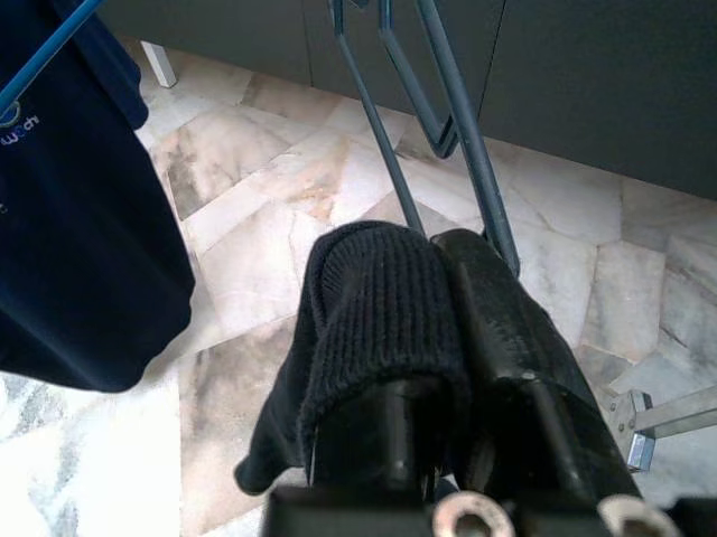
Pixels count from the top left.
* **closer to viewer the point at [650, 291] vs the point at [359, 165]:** the point at [650, 291]
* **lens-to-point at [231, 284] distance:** 94.3 cm
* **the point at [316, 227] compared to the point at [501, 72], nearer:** the point at [501, 72]
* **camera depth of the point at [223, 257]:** 98.4 cm
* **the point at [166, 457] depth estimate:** 76.1 cm
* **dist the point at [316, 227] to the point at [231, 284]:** 22.4 cm
